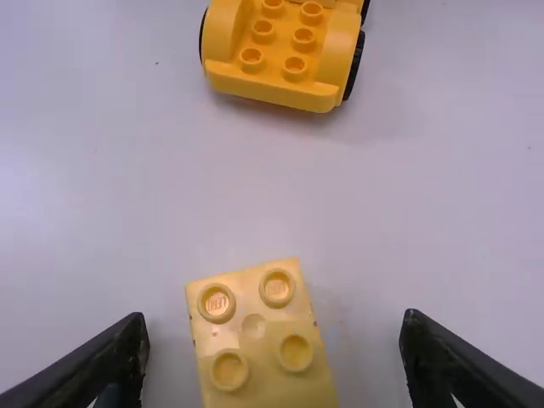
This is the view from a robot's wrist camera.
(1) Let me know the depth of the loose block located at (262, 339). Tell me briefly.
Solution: That's 3.2 inches.
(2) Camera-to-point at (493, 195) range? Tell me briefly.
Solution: It's about 4.9 inches away.
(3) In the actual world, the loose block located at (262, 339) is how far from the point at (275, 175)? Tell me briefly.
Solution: Estimated: 2.5 inches.
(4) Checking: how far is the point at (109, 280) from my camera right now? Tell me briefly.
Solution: It's 4.3 inches away.
